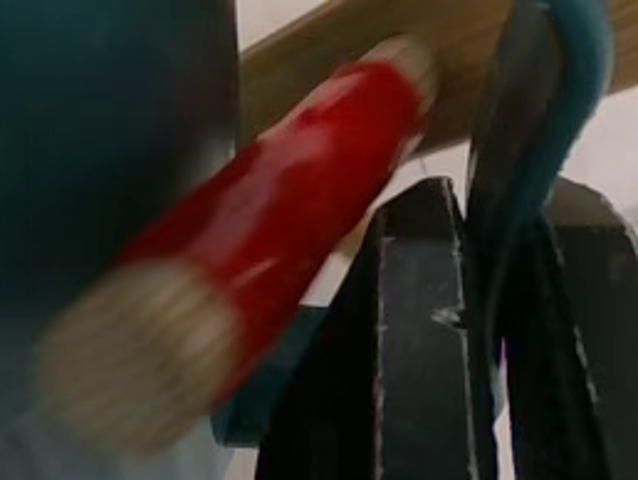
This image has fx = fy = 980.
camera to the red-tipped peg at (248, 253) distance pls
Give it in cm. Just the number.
7
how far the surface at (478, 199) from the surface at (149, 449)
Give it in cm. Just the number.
3
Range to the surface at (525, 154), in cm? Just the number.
7
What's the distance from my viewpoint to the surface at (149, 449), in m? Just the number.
0.07
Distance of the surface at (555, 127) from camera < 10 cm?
Yes
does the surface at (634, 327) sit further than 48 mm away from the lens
Yes
